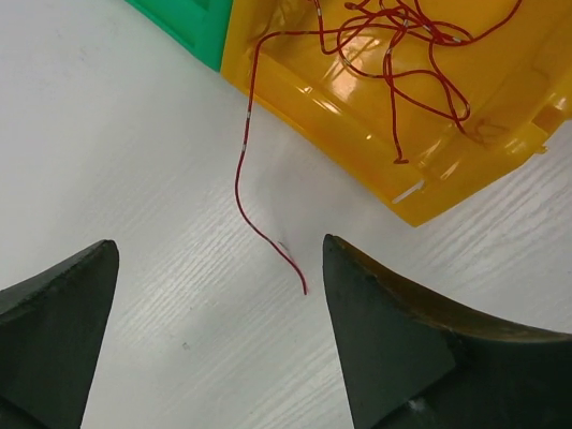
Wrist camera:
**Question:** On which side should I place a label so it sits over the yellow plastic bin at pixel column 514, row 121, left or right?
Options: left | right
**Answer:** right

**Question:** If the image were rotated by two quarter turns, would the yellow plastic bin at pixel column 514, row 121 sit on the right or left?
Options: left | right
**Answer:** left

